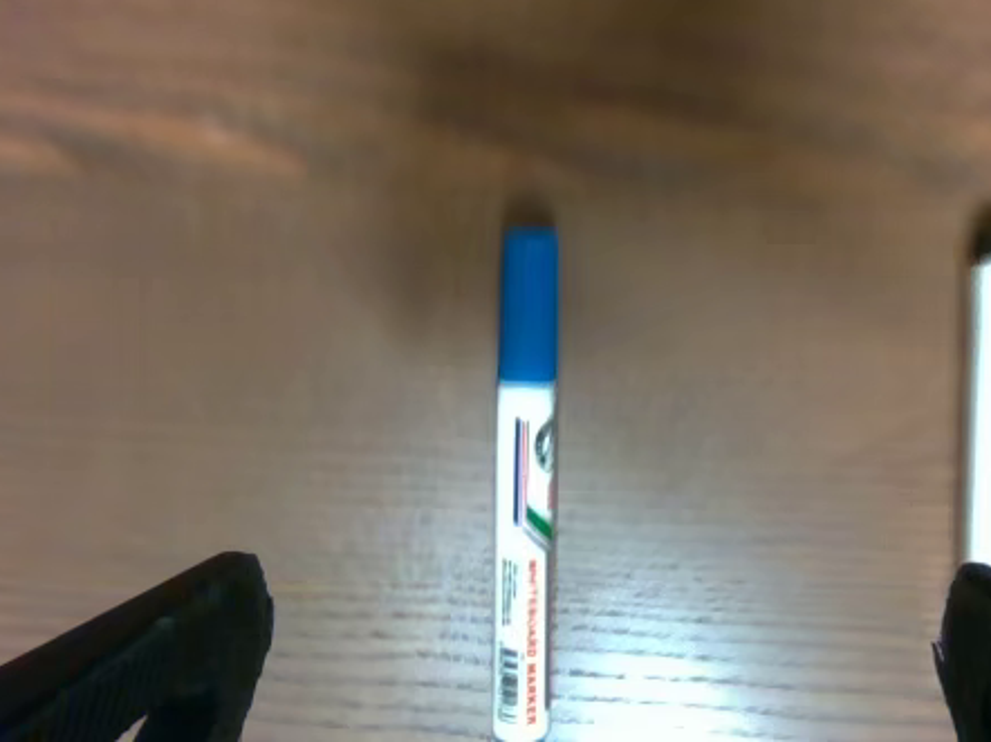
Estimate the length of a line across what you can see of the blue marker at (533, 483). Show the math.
Real size ~ 1.5 cm
Opposite edges: (497, 483), (556, 484)
Size in the image = sqrt((556 - 497)**2 + (484 - 483)**2) = 59 px
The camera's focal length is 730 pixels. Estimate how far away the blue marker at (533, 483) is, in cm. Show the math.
Depth = focal length * real size / size in the image = 730 * 1.5 / 59 = 18.6 cm
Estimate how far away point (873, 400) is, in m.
0.200
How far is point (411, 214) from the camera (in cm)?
19.2
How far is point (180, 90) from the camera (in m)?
0.188
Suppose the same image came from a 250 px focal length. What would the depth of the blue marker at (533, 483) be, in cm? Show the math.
Depth = focal length * real size / size in the image = 250 * 1.5 / 59 = 6.4 cm
